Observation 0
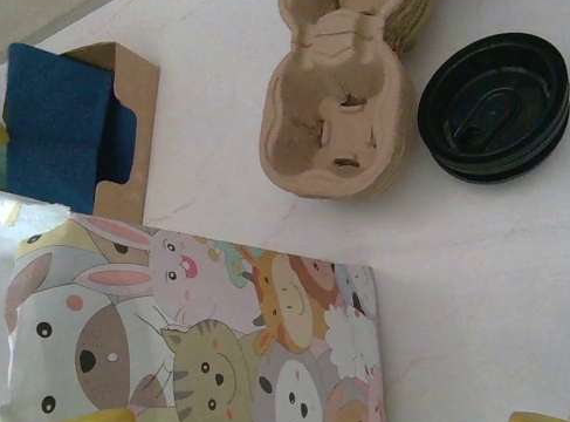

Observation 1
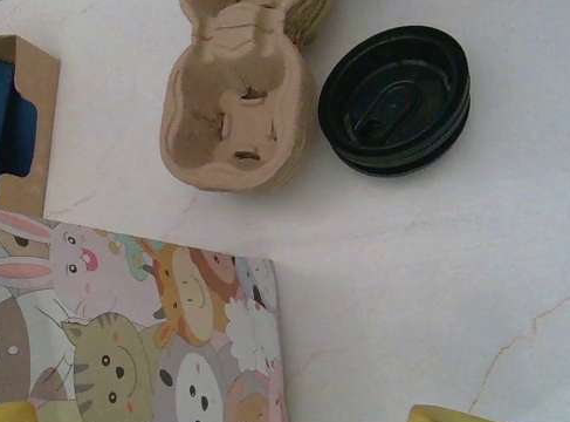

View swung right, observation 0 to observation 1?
yes
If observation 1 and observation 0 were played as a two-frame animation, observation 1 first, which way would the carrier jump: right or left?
right
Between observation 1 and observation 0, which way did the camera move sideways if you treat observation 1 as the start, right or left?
left
